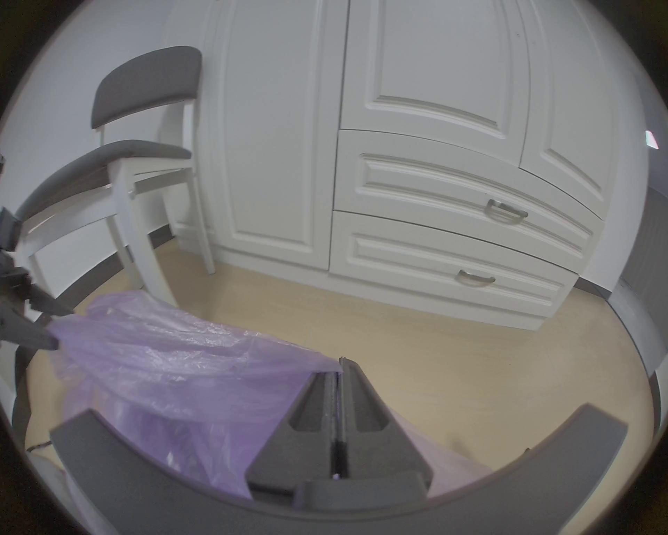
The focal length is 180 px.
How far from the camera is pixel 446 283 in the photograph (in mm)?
435

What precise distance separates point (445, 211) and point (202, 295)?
731 millimetres

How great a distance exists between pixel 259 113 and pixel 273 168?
0.484 ft

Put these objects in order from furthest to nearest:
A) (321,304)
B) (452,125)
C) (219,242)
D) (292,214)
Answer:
(219,242)
(321,304)
(292,214)
(452,125)

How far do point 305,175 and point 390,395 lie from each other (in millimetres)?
521

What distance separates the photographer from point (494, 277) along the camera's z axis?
1.253ft

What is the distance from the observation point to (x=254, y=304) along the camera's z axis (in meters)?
0.505

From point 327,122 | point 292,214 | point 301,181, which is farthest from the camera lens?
point 292,214

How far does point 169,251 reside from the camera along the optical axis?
2.411 ft

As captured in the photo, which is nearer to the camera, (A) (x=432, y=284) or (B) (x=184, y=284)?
(A) (x=432, y=284)

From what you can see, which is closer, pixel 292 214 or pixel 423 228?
pixel 423 228

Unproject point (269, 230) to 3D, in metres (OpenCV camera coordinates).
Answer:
(-0.192, -0.112, 0.513)

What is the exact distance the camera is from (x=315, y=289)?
0.582 metres

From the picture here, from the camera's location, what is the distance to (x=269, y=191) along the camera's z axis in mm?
447

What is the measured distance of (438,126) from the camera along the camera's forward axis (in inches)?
10.50

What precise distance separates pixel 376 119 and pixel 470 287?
0.469 metres

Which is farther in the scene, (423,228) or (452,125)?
(423,228)

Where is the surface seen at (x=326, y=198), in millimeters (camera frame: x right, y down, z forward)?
(-17, -167, 416)

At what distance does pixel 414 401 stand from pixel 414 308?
0.278 m

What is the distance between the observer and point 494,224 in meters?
0.322

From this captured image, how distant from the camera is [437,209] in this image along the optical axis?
0.353 m

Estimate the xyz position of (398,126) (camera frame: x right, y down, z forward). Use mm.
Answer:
(130, -281, 292)

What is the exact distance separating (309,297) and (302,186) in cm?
31.8
